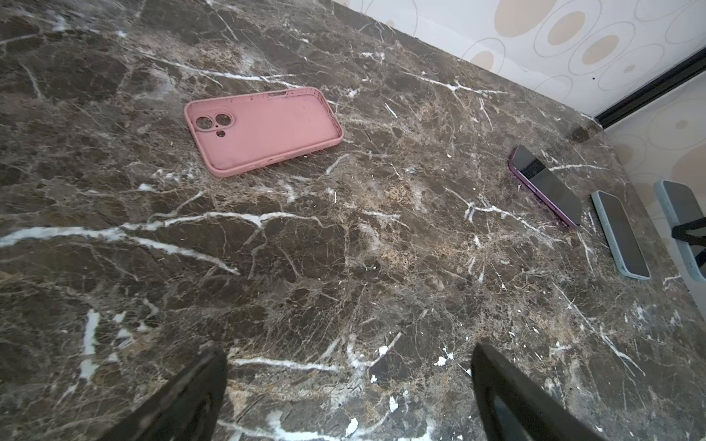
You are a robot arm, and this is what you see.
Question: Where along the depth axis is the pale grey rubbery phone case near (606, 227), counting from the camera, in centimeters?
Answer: About 43.1 centimeters

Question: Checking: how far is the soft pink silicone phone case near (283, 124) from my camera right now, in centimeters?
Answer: About 26.9 centimeters

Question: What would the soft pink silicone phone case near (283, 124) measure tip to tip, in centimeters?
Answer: About 15.2 centimeters

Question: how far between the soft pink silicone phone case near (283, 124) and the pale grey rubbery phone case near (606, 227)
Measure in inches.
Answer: About 21.9 inches

